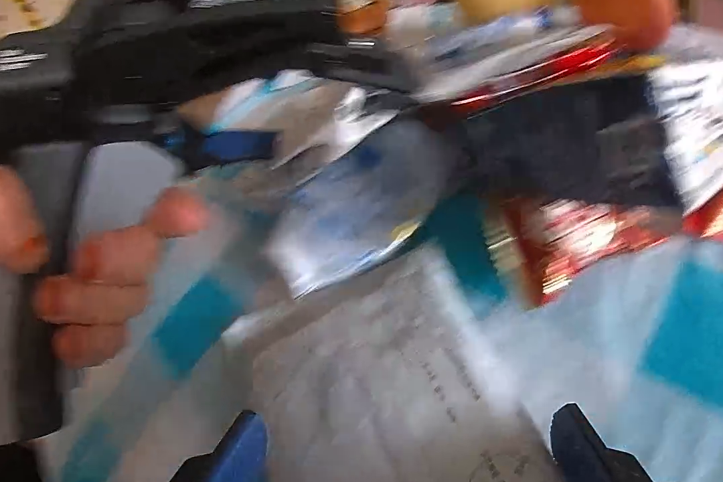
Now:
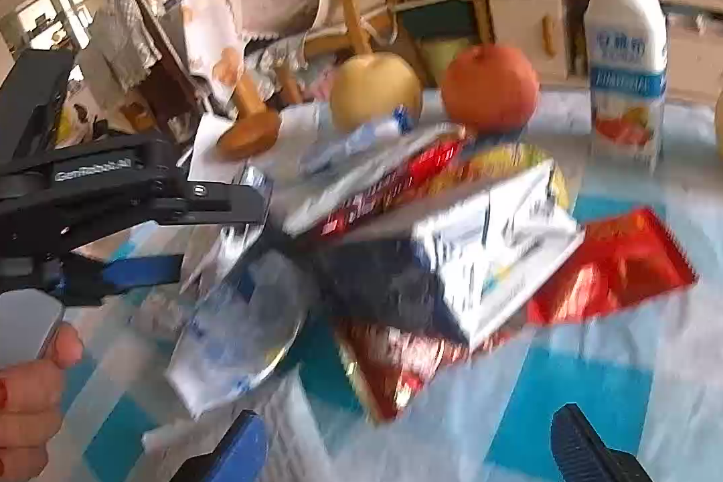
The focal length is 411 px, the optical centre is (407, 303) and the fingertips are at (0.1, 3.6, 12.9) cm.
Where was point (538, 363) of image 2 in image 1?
[687, 277]
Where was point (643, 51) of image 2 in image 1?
out of view
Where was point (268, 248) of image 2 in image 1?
[402, 118]
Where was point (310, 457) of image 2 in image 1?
[467, 329]
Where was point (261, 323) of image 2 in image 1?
[387, 196]
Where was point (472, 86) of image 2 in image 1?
out of view
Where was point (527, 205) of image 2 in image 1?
out of view
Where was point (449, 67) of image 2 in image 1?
out of view
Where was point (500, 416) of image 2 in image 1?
[651, 325]
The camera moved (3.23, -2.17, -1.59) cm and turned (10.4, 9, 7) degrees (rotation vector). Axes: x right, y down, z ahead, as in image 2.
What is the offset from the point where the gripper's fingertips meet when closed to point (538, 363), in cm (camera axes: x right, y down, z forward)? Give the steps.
Same point in image 1: (687, 277)
Lens distortion: too large to triangulate
Depth ≈ 16.3 cm
Right of the camera ≈ 5.4 cm
Down from the camera ≈ 2.5 cm
From the fingertips = (right, down, depth) − fingertips = (5.4, 2.5, 16.3) − (0.1, 3.6, 12.9) = (5.3, -1.1, 3.4) cm
Would closing now pinch that exact spot? no
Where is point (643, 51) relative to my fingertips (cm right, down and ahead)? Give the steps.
Same point in image 1: out of view, so can't triangulate
Depth ≈ 16.9 cm
Right of the camera ≈ 13.1 cm
Down from the camera ≈ -14.1 cm
From the fingertips = (right, down, depth) − fingertips = (13.1, -14.1, 16.9) − (0.1, 3.6, 12.9) = (13.0, -17.7, 4.0) cm
Would closing now pinch that exact spot? no
